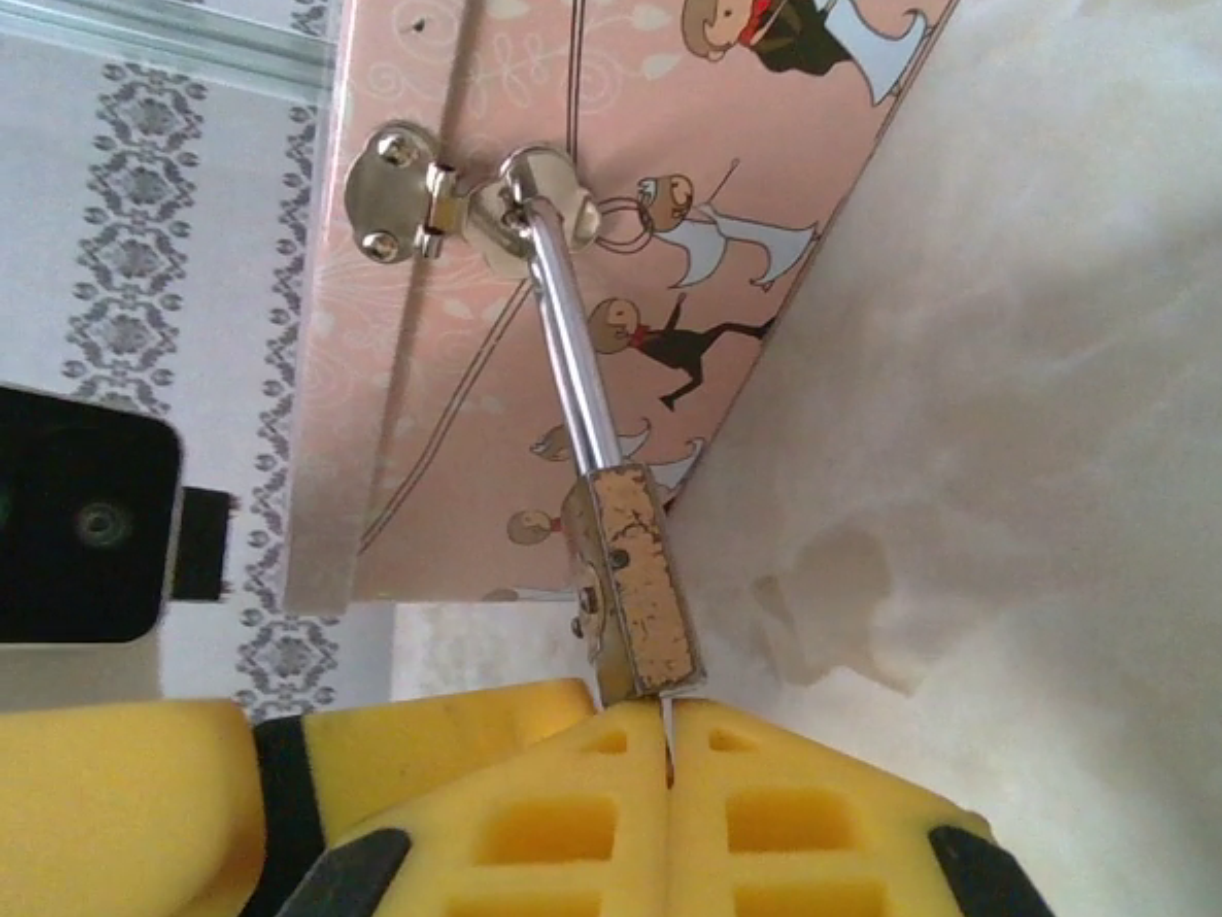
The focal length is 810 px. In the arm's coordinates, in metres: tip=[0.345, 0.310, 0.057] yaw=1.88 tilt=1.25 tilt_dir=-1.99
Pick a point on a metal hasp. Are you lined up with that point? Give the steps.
Metal hasp: at (532, 215)
Where the gripper would land if lowered straight down: (963, 720)
Offset right in the image ≈ -0.019 m
Offset up in the image ≈ 0.074 m
Image right, in the arm's axes = (cos(yaw), sin(yaw)) = (cos(1.88), sin(1.88)) = (-0.304, 0.953)
Image up, in the arm's axes = (-sin(yaw), cos(yaw)) = (-0.953, -0.304)
Move = offset right × image right + offset up × image up = -0.019 × (-0.304, 0.953) + 0.074 × (-0.953, -0.304) = (-0.065, -0.041) m
New position = tip + move = (0.345, 0.310) + (-0.065, -0.041) = (0.280, 0.269) m
Length of the move = √((-0.065)² + (-0.041)²) = 0.077 m
Lined up (within 0.02 m)? 0.077 ≥ 0.02, so no
